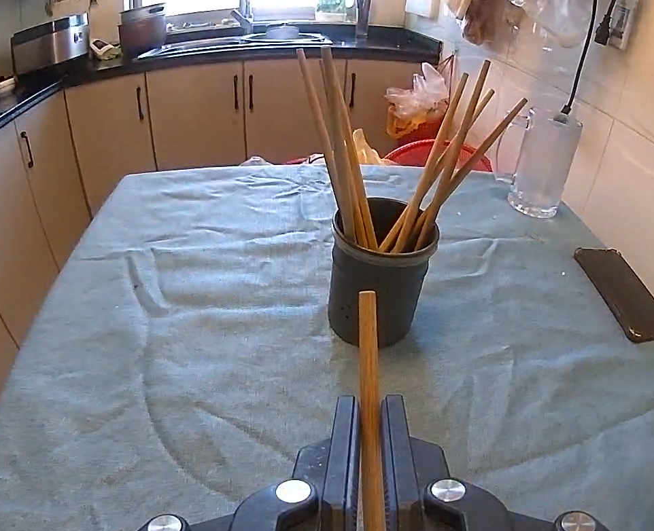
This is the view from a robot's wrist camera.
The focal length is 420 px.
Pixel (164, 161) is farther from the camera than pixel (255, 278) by 3.7 feet.
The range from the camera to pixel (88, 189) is 5.1 feet.
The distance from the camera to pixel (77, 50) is 4.1 feet.
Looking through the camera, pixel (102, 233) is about 1.6 feet away.
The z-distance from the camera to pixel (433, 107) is 4.2 feet.
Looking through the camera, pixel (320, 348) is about 1.1 feet away.
